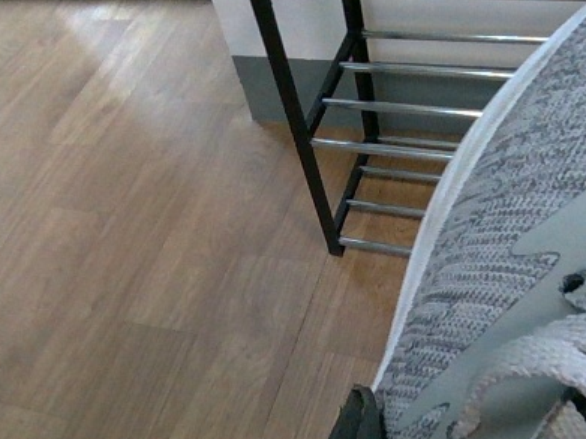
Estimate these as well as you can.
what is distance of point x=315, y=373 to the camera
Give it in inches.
25.0 inches.
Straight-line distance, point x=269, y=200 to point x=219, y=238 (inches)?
3.4 inches.
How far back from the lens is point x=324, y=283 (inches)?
28.1 inches.
